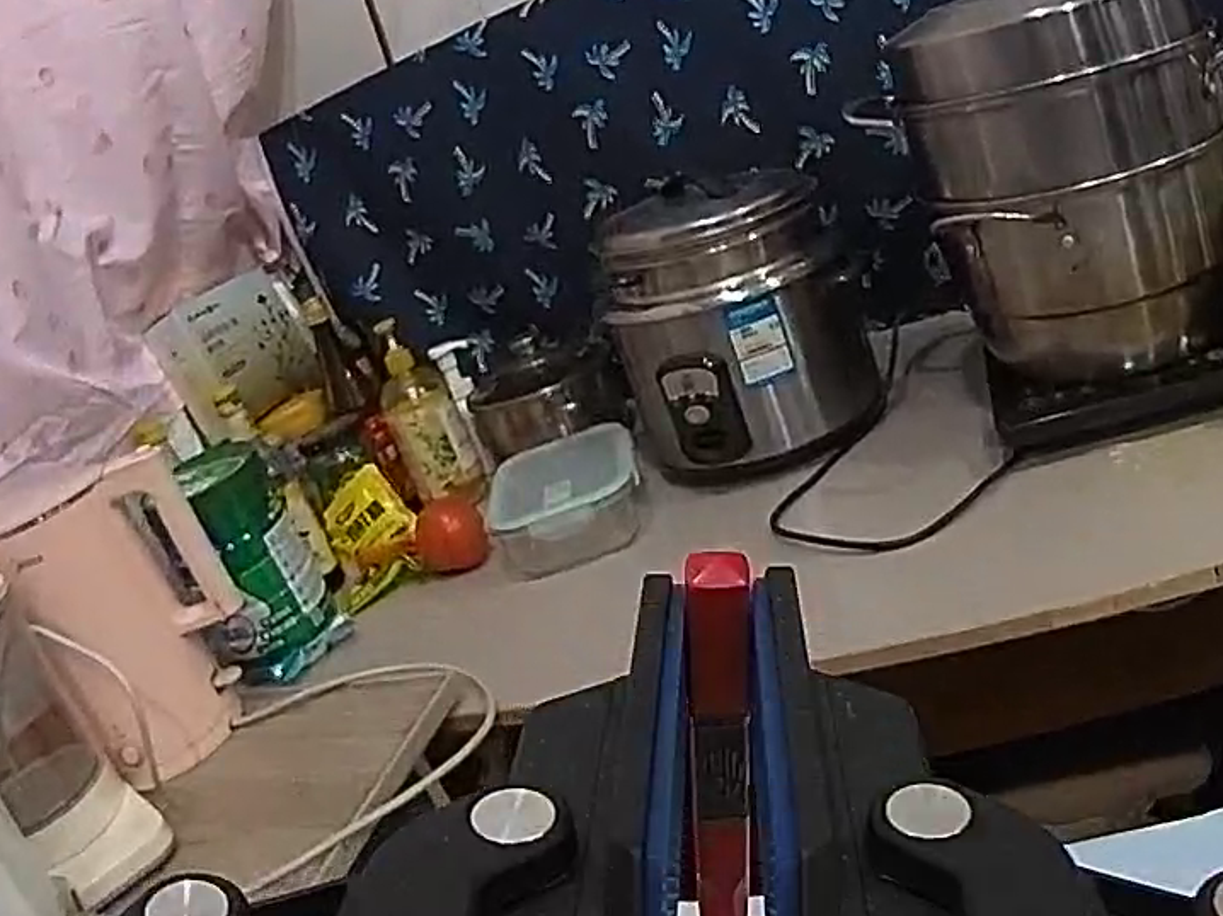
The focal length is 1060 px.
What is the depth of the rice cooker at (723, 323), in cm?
100.4
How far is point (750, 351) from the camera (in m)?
0.956
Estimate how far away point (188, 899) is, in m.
0.066
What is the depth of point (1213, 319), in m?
0.821
